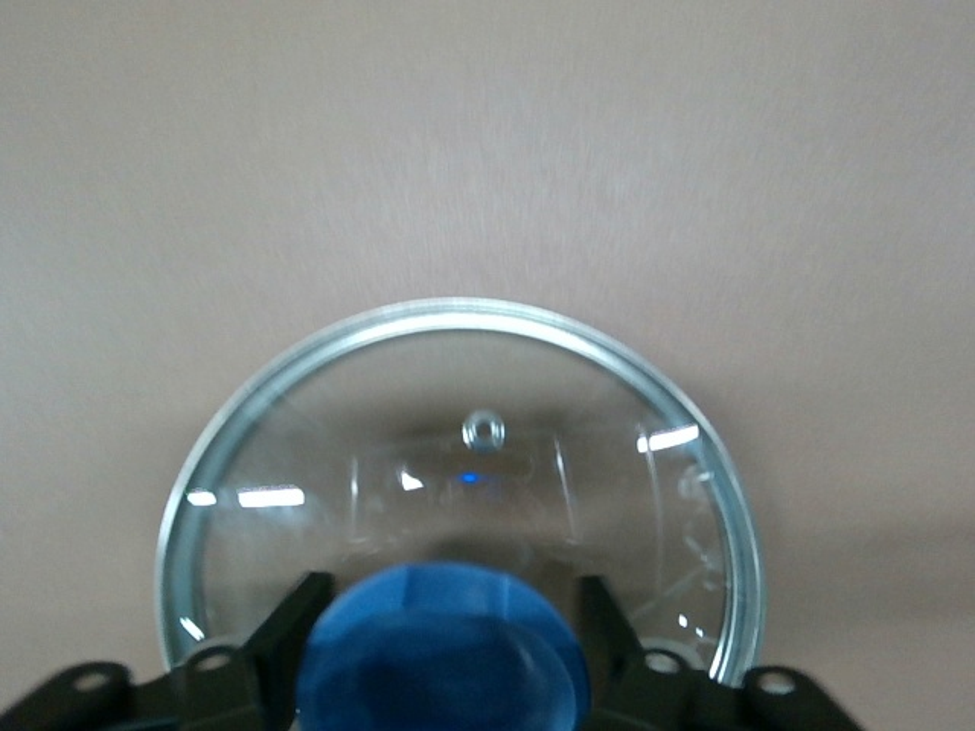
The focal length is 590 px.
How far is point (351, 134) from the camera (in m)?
0.167
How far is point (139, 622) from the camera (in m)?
0.177
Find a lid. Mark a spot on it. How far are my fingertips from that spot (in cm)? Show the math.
Where the fingertips would meet: pixel (455, 595), depth ≈ 16.4 cm
Lid: pixel (485, 433), depth ≈ 17.3 cm
Ahead = object depth − fingertip depth = 17.3 − 16.4 = 0.9 cm
Right of the fingertips ≈ 0.8 cm
Down from the fingertips ≈ -4.4 cm
Distance = √(ahead² + right² + down²) = √(0.9² + 0.8² + (-4.4)²) = 4.6 cm
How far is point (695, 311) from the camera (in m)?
0.171
